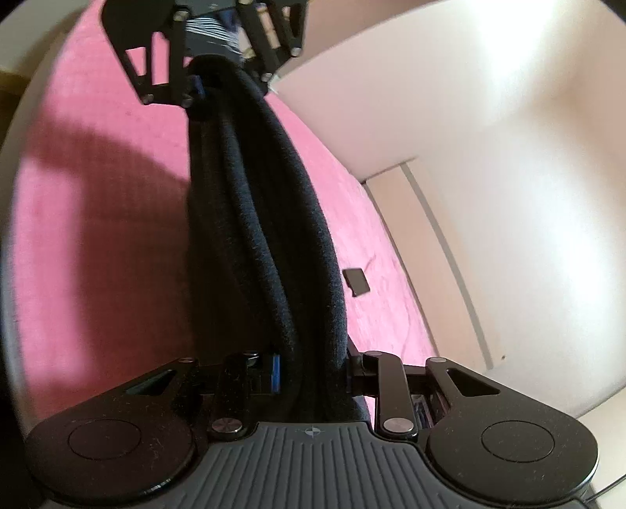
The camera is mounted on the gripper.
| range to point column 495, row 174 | 51.5 in |
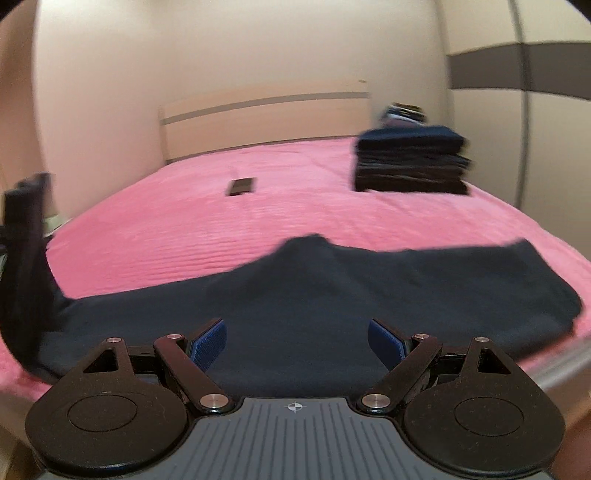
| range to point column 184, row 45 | 56.4 in |
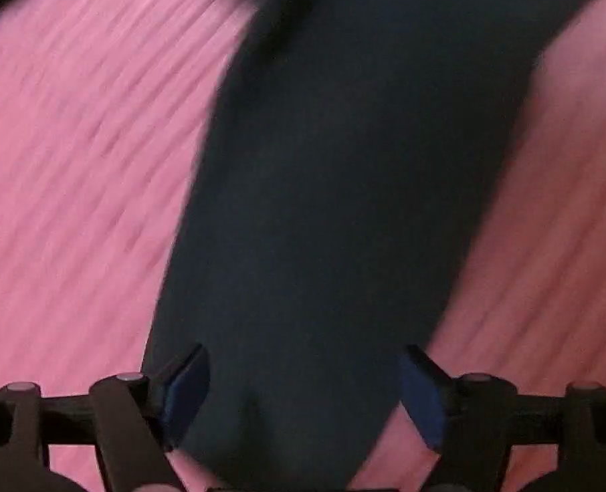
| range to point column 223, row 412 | 8.4 in |
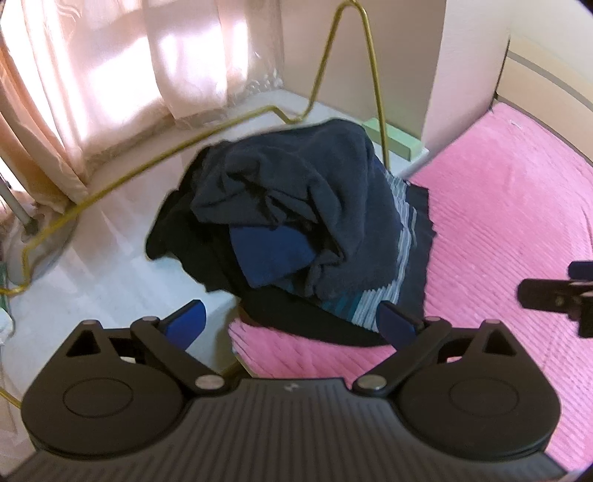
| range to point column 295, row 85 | 46.5 in |
